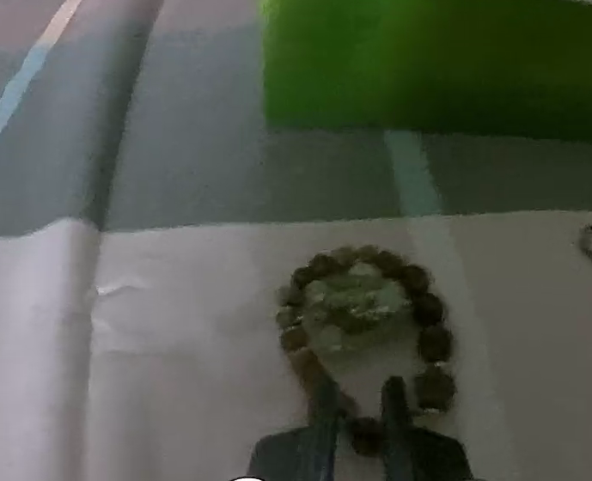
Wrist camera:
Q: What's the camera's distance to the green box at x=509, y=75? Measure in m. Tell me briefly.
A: The green box at x=509, y=75 lies at roughly 0.202 metres from the camera.
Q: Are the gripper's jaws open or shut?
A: The gripper's jaws are slightly open, with a gap between them.
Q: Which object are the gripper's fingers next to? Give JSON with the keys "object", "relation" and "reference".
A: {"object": "gripper fingers", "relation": "next to", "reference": "beaded bracelet"}
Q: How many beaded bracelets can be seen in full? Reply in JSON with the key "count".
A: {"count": 1}
